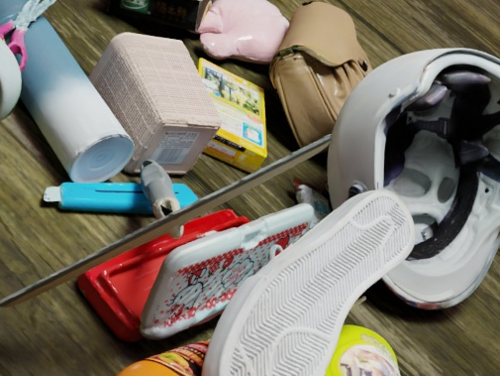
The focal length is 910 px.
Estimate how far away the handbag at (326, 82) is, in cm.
109.2
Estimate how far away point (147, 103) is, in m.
0.835
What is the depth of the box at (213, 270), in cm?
74.6
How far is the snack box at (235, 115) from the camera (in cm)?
99.8
